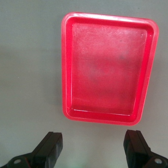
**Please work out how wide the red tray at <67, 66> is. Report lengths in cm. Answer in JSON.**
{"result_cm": 26.5}

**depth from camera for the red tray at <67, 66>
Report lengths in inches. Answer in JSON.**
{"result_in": 17.0}

